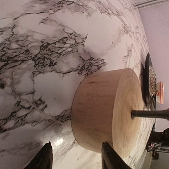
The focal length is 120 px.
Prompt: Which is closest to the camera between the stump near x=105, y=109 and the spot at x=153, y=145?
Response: The stump near x=105, y=109, it seems.

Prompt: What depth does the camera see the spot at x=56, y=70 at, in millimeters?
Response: Close to 113 mm.

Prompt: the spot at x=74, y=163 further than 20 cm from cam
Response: No

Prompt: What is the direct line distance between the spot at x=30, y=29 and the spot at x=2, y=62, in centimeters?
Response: Somewhere around 4.1 cm.

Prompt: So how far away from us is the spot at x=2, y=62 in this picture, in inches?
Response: Looks like 2.9 in.

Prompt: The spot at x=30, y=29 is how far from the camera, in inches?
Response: Somewhere near 3.6 in.

